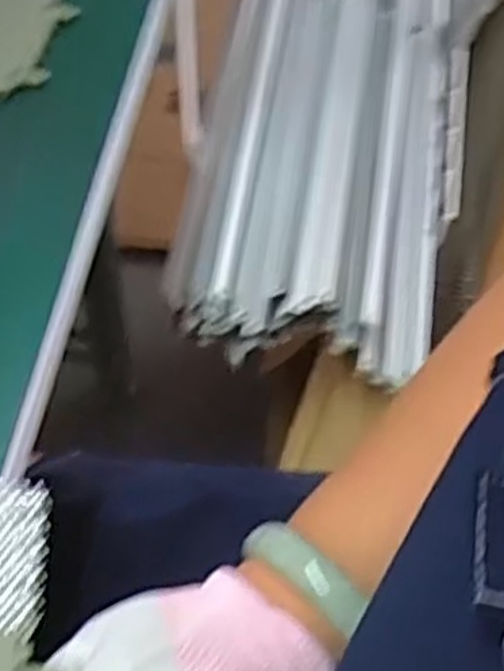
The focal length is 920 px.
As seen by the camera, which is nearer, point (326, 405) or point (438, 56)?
point (326, 405)

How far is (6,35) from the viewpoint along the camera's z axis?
500mm

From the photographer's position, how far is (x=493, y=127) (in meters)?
1.273

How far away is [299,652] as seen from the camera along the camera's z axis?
29.2 cm

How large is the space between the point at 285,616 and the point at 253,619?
1.1 cm

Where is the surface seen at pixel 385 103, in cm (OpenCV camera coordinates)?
(10.0, -17.2, 73.2)

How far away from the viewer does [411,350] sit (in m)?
0.596

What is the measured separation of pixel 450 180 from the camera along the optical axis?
2.271 ft

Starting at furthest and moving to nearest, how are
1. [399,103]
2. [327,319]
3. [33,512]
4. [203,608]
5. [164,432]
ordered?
[164,432] → [399,103] → [327,319] → [33,512] → [203,608]

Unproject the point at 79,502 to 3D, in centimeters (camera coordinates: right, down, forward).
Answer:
(-9.1, 8.8, 47.1)

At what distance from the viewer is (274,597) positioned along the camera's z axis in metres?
0.302

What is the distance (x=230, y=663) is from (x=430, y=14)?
2.055 ft

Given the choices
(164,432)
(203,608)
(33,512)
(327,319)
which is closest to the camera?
(203,608)

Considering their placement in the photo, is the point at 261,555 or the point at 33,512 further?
the point at 33,512

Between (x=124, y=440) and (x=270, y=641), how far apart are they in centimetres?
89.1

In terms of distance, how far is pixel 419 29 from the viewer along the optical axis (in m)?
0.766

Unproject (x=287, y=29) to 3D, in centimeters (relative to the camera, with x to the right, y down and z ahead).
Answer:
(2.5, -22.8, 73.6)

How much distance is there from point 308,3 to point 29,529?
0.546 metres

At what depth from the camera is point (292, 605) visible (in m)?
0.300

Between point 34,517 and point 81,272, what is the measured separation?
6.25 inches

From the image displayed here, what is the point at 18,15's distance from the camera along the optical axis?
1.667ft

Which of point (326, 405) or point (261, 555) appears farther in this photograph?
point (326, 405)

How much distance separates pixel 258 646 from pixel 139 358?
2.804 feet
